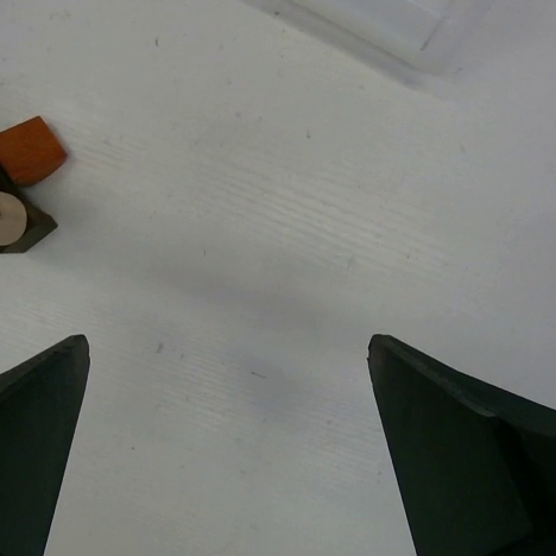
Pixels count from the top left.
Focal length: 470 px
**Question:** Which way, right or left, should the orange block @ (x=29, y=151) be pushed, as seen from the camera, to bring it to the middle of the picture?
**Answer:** Right

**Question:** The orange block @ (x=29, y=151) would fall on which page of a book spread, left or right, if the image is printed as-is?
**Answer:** Left

